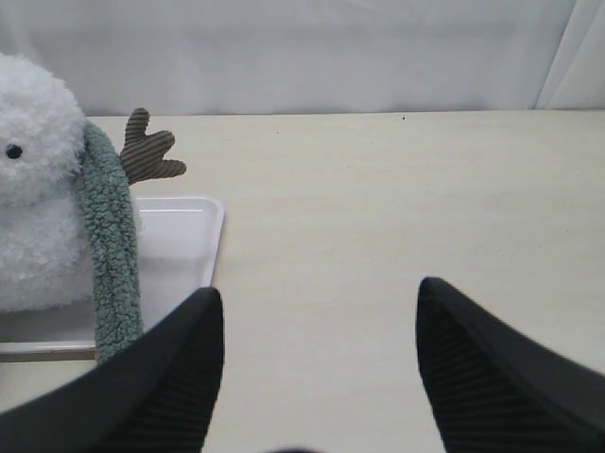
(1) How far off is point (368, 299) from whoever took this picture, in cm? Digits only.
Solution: 38.0
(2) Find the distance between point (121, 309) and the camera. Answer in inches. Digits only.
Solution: 12.2
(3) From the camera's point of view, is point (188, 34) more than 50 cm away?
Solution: Yes.
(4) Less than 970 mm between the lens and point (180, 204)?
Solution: Yes.
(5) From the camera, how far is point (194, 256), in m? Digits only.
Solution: 0.426
